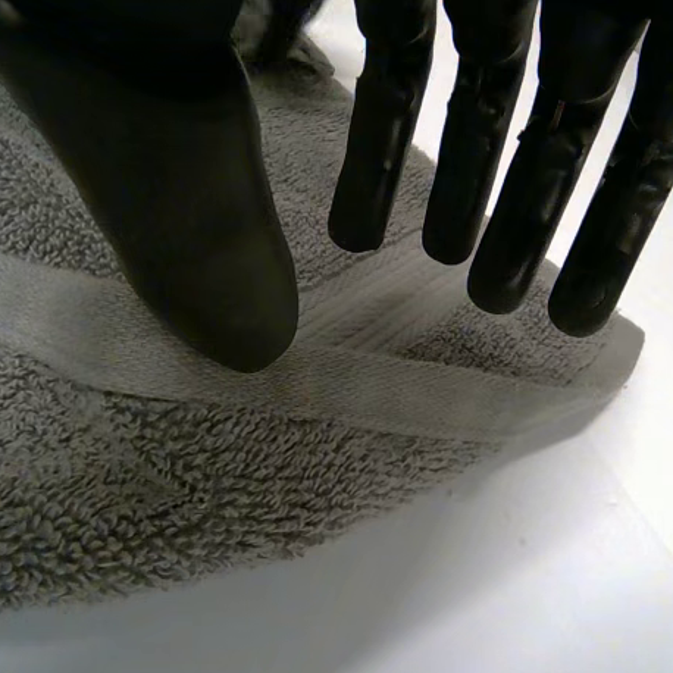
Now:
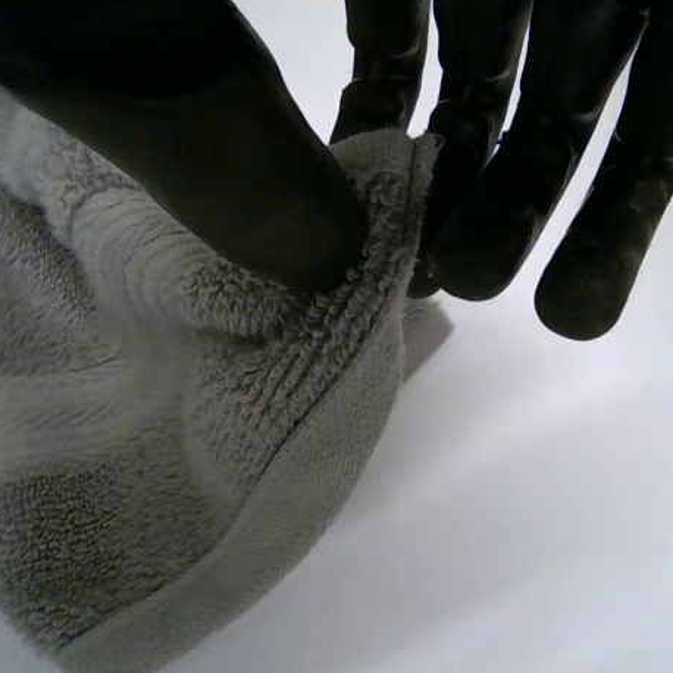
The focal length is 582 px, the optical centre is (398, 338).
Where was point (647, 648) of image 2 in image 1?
out of view
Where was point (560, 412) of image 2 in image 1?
out of view
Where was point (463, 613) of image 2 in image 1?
out of view
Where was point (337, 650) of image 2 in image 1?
out of view
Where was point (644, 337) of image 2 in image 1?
out of view
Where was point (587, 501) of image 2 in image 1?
out of view
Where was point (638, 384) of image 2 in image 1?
out of view
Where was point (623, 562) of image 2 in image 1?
out of view
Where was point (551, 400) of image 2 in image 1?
out of view
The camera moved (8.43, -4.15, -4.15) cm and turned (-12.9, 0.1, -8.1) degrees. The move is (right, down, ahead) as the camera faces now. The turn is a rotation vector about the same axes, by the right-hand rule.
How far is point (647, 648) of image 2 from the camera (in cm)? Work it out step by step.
Same point in image 1: out of view, so can't triangulate
Depth by eye: about 29.2 cm
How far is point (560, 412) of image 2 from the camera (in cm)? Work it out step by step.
Same point in image 1: out of view, so can't triangulate
Depth by eye: about 31.9 cm
